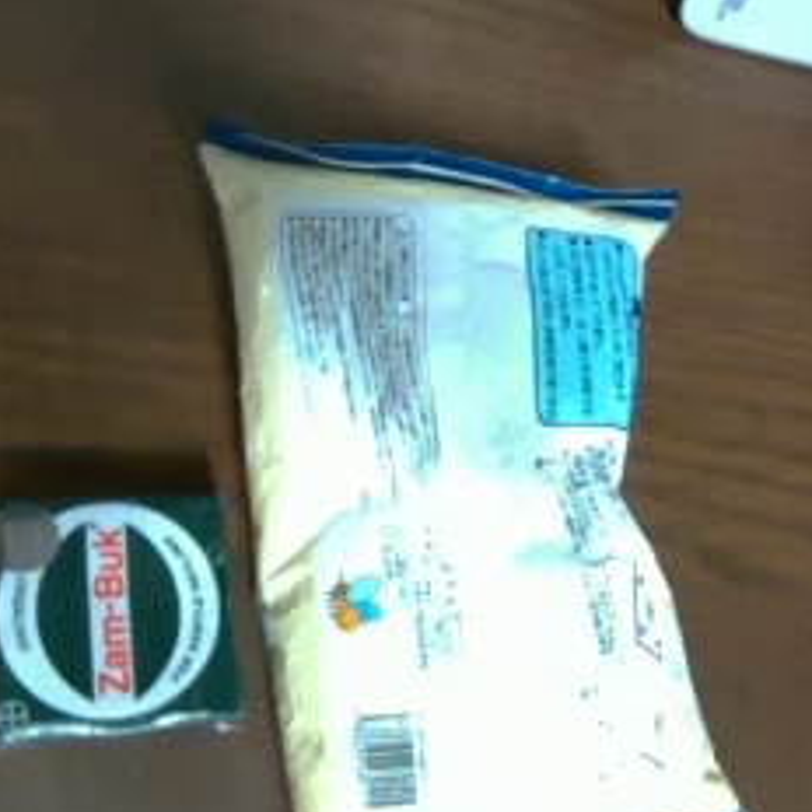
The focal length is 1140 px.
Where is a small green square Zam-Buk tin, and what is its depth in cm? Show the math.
Pixel: (110, 568)
Edges: (107, 501), (116, 731)
Size in the image = √((116 − 107)² + (731 − 501)²) = 230 px
Real size ≈ 6.0 cm
Distance = focal length × real size ÷ size in the image = 1140 × 6.0 ÷ 230 = 29.7 cm
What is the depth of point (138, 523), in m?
0.30
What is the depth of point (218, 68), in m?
0.35
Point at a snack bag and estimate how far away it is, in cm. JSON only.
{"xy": [498, 740], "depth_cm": 30.5}
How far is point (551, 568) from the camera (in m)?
0.30
